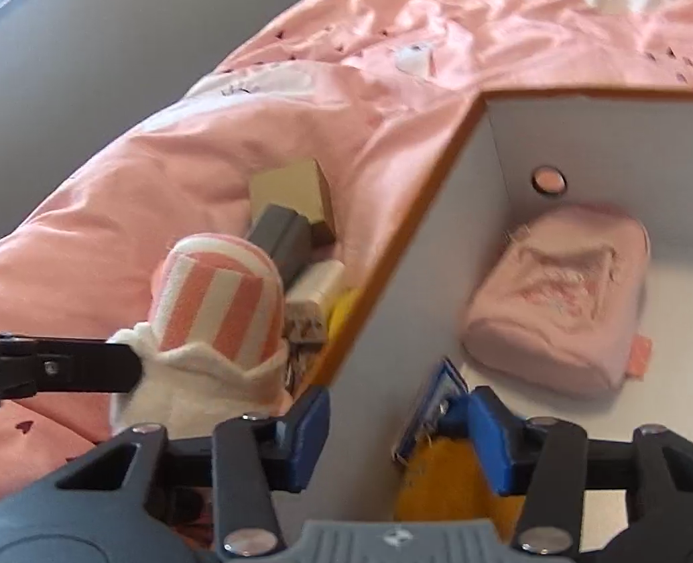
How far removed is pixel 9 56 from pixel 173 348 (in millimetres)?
1369

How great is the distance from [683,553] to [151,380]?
0.192 metres

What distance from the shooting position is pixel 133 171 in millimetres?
400

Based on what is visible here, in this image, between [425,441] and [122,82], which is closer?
[425,441]

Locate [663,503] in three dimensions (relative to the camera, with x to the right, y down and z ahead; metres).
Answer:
(0.044, 0.032, 0.056)

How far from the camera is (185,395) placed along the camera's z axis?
0.195m

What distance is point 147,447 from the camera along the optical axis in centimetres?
8.3

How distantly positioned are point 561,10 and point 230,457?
0.596 meters

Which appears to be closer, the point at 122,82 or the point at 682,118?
the point at 682,118

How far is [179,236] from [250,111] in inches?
5.52

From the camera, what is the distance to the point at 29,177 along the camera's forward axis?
119.7 centimetres

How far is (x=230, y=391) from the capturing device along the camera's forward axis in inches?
7.93

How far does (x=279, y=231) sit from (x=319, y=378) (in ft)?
0.553

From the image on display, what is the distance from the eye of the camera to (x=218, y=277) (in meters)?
0.201

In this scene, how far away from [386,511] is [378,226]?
0.205m

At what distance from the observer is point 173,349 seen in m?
0.194

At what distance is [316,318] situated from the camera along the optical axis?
323mm

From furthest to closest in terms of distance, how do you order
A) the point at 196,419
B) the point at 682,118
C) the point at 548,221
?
1. the point at 548,221
2. the point at 682,118
3. the point at 196,419

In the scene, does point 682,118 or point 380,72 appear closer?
point 682,118

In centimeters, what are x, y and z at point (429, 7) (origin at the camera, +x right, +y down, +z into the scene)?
(10.3, -36.5, 59.2)

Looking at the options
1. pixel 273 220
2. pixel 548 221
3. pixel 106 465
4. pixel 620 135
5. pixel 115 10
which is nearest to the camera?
pixel 106 465

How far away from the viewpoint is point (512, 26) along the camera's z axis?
49.1 cm

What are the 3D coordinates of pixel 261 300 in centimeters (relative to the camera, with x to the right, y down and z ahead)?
(-3.5, 0.8, 20.7)
